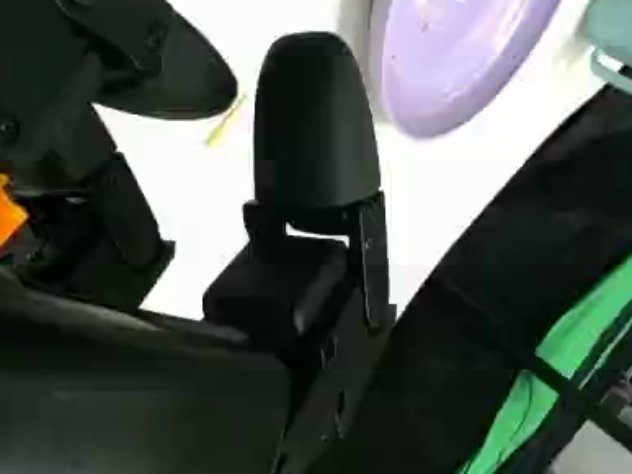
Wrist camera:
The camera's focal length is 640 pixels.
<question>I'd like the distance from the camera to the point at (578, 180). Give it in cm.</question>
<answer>96.4 centimeters</answer>
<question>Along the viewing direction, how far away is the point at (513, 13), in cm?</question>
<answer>43.2 centimeters</answer>
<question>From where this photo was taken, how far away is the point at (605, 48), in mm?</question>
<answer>551 millimeters</answer>
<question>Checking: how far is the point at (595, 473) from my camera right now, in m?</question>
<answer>1.623 meters</answer>
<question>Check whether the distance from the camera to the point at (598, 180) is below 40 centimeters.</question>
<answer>nope</answer>
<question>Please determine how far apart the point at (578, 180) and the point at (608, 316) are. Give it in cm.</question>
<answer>21.2 centimeters</answer>
